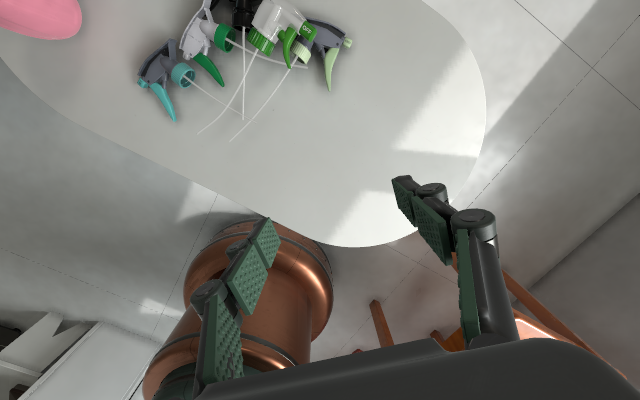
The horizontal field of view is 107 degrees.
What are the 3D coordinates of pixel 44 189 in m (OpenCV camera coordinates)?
(-0.989, -0.038, 0.862)

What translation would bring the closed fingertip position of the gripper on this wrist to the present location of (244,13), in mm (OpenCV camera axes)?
(-107, -256, 141)

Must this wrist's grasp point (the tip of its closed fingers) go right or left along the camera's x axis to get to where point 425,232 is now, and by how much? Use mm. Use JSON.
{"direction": "right", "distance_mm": 46}

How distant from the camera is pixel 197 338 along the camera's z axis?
49.9 centimetres

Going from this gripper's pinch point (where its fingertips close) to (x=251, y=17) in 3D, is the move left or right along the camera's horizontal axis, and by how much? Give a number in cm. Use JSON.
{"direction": "left", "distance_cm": 10.0}

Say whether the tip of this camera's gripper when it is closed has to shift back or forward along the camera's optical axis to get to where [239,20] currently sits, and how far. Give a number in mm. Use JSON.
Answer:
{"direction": "forward", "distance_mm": 143}

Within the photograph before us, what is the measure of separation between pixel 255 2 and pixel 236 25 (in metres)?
0.038

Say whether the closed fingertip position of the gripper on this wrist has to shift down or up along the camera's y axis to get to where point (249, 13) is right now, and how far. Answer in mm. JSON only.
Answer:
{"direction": "up", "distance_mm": 261}

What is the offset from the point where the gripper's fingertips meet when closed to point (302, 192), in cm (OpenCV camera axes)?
(-4.1, -2.8, 26.2)

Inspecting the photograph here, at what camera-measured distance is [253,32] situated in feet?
1.002

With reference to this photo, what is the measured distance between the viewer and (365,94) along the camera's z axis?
1.220 ft

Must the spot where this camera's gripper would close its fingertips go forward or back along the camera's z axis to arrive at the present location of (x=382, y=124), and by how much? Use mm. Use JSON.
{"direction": "forward", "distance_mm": 218}

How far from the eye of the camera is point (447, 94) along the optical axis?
37.1 centimetres

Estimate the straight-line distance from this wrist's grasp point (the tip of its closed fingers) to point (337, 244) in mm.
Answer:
309

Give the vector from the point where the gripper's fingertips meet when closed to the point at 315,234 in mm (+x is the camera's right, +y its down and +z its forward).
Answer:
(-18, 51, 292)

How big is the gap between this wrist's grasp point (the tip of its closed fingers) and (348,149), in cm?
25.6

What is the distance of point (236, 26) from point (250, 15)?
1.21 inches

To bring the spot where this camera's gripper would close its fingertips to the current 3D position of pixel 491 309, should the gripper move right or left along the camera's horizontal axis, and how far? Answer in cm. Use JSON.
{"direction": "right", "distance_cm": 3.8}

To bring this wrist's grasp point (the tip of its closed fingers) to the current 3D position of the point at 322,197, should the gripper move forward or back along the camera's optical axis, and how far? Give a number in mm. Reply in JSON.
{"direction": "forward", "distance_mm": 265}
